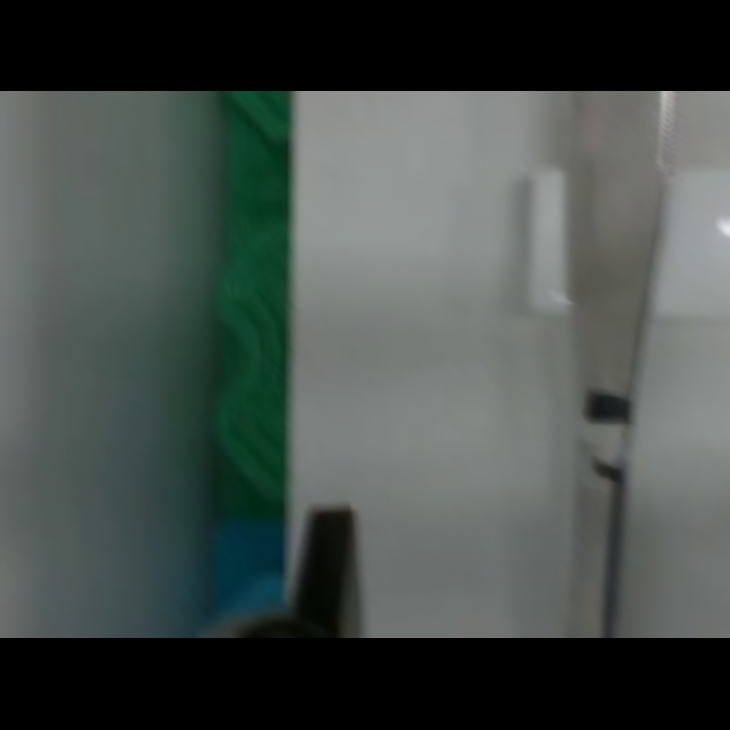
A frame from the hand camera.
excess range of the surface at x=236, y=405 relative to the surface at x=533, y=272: 29.3cm.
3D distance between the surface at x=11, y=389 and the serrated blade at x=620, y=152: 27.7cm.
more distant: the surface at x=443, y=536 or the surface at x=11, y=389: The surface at x=11, y=389.
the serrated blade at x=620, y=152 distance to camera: 24.1cm.
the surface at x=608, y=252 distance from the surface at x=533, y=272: 2.1cm.
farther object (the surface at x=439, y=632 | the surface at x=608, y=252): The surface at x=439, y=632.
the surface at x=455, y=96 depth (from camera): 28.2cm.
